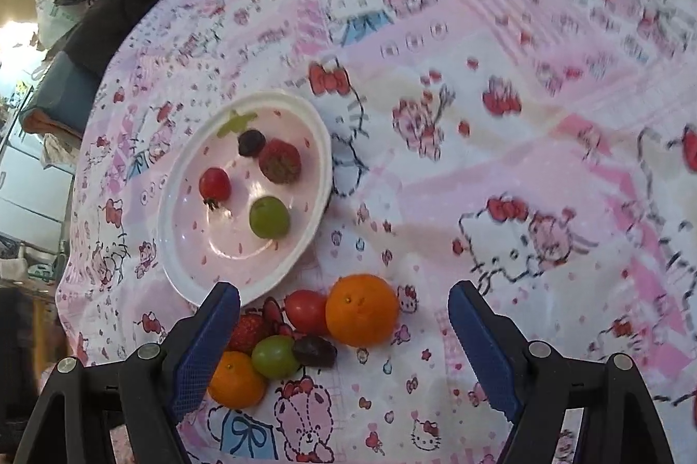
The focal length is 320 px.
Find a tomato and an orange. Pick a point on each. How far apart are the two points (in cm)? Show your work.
Tomato: at (303, 306), depth: about 19.5 cm
Orange: at (360, 309), depth: about 16.5 cm
Difference in the image plane: about 3.6 cm
Depth difference = 19.5 - 16.5 = 3.0 cm
Total distance = sqrt(difference in the image plane^2 + depth difference^2) = sqrt(3.6^2 + 3.0^2) = 4.7 cm
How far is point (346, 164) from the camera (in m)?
0.24
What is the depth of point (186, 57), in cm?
42.2
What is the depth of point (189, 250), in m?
0.28
